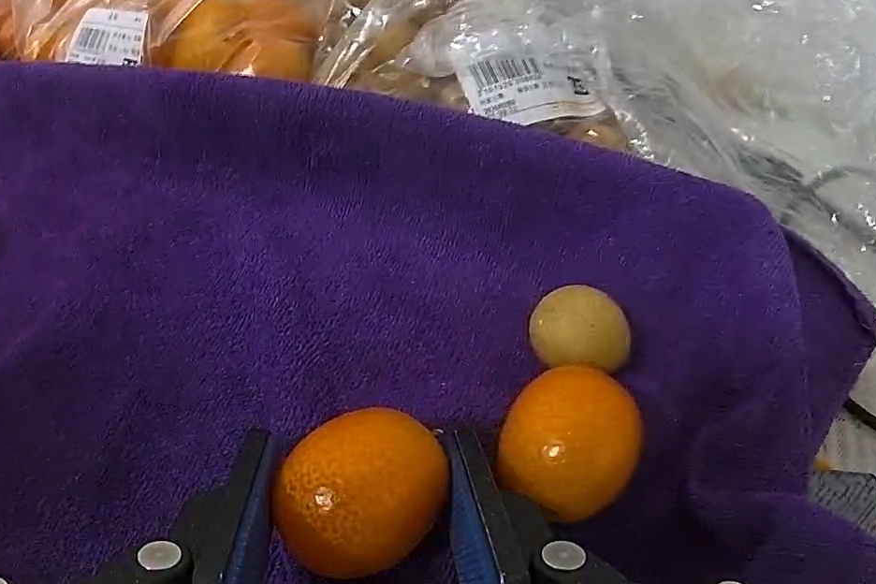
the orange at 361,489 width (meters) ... 0.035
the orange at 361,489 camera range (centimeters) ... 9.9
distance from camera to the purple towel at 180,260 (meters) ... 0.169
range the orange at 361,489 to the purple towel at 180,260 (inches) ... 3.9
